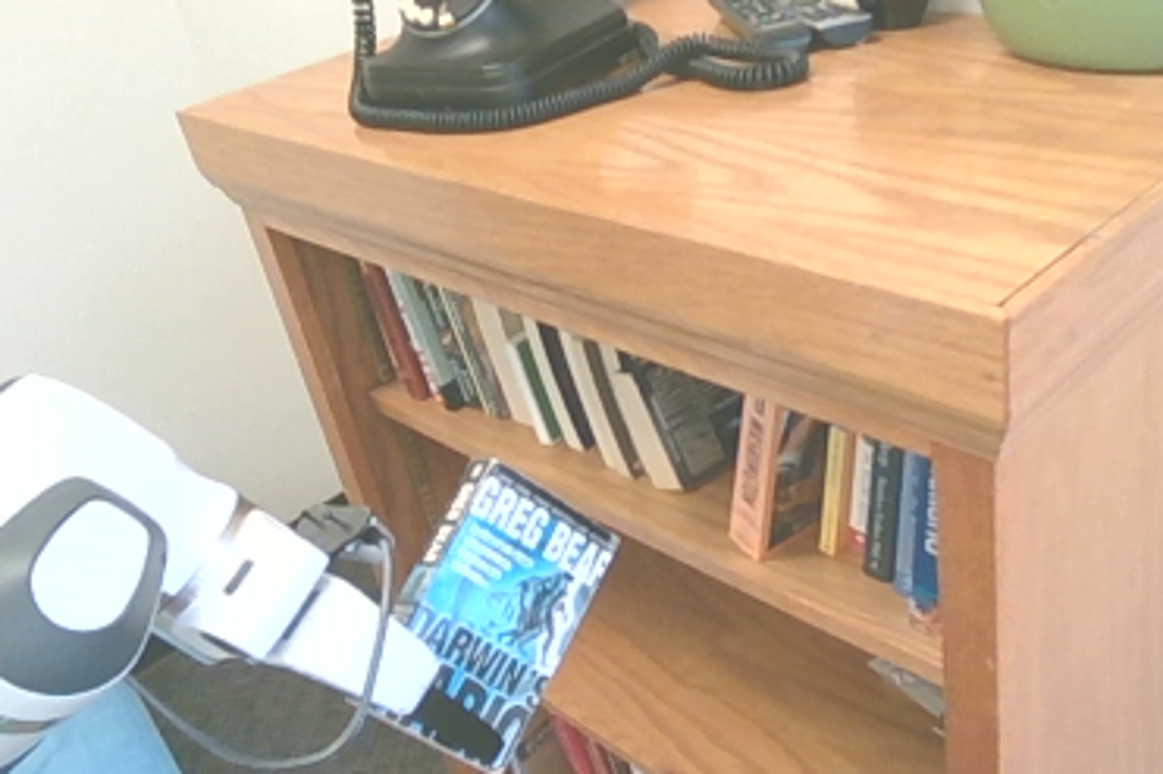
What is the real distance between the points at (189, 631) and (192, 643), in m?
0.013
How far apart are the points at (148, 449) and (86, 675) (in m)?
0.127
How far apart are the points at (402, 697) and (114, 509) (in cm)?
17.1
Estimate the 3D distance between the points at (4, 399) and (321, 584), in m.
0.176
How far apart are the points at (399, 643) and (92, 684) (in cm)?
14.6
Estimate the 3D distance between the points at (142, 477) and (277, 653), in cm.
11.3
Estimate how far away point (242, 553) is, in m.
0.661
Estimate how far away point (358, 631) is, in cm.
64.2
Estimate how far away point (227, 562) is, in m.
0.655
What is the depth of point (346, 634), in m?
0.639
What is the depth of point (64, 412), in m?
0.621
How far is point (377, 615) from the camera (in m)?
0.648
